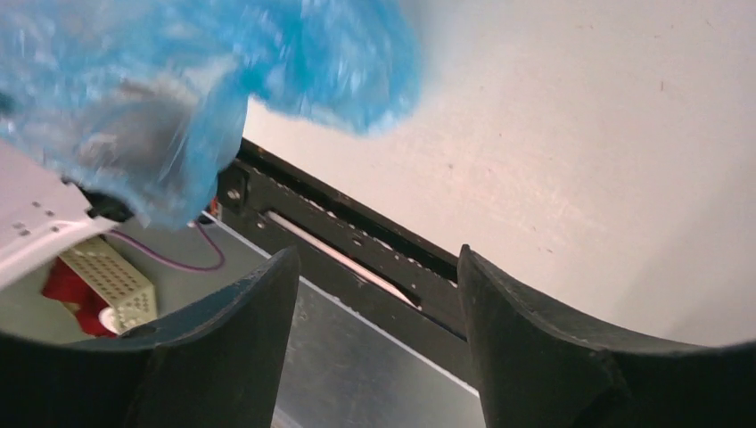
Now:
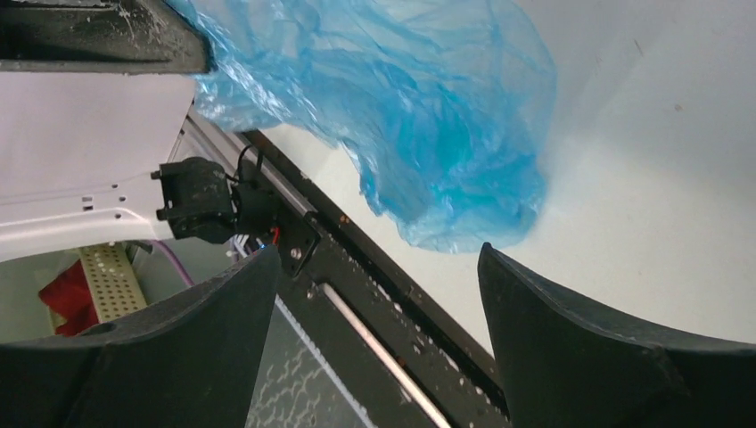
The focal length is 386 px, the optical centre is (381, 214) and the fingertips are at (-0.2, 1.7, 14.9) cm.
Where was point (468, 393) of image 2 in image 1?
[404, 264]
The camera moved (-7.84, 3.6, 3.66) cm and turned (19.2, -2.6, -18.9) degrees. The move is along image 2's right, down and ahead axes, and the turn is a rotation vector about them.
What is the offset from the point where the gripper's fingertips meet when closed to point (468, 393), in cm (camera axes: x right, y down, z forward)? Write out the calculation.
In image 1: (404, 264)
Lens distortion: small
Corrected for the turn = (404, 264) rotated by (-19.2, 2.6, 18.9) degrees = (383, 414)
Parallax in x = 383 - 468 = -85 px
Pixels from centre = 383 - 381 = 2 px
Depth = (focal length · move right - pixels from centre · move ahead) / parallax = (386 · (-7.84) - 2 · 3.66) / (-85) = (-3026.24 - 7.32) / (-85) = -3033.56 / (-85) = 35.7 cm
Right of the camera ≈ 8.2 cm
Down from the camera ≈ 16.8 cm
Offset = (right, down, depth) - fingertips = (8.2, 16.8, 35.7) - (-0.2, 1.7, 14.9) = (8.4, 15.1, 20.8) cm
Between the fingers? no
